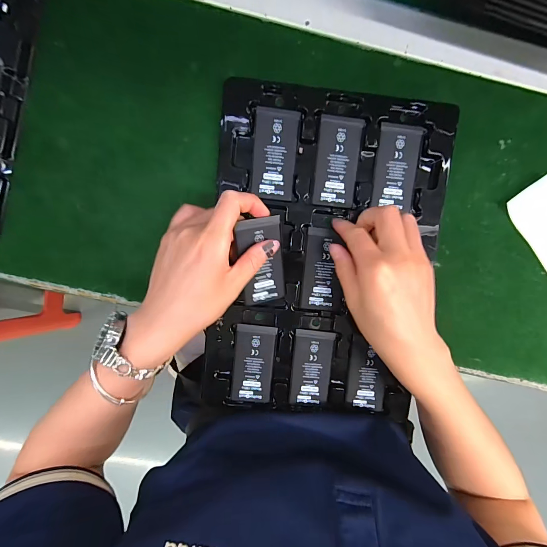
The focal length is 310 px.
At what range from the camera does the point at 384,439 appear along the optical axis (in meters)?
0.275

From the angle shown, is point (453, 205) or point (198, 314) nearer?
point (198, 314)

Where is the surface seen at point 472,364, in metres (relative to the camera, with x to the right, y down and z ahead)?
(0.228, 0.106, 0.344)

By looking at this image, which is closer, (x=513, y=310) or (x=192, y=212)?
(x=192, y=212)

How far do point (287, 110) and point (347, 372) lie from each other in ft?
0.913

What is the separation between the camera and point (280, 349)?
1.087 ft

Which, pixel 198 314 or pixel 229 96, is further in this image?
pixel 229 96

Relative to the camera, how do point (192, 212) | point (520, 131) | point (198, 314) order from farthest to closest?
point (520, 131), point (192, 212), point (198, 314)

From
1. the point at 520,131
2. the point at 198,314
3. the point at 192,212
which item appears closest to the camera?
the point at 198,314

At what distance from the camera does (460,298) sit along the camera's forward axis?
33.3 cm

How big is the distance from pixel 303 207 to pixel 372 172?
78 mm

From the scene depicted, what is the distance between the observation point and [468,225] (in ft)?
1.071

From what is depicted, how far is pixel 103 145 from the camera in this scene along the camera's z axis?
12.47 inches

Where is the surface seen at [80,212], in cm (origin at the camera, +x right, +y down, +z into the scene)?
(-19.4, -6.0, 32.2)

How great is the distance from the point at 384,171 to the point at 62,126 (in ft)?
1.049

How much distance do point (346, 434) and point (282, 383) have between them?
3.27 inches

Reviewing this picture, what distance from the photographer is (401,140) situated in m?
0.312

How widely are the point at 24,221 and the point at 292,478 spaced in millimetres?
349

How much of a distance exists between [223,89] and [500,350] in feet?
1.330

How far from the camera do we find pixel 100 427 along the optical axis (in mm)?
304

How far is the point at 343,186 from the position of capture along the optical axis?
0.317 meters

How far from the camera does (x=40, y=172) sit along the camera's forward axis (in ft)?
1.046

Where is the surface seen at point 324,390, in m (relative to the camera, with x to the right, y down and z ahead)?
(0.057, 0.131, 0.335)
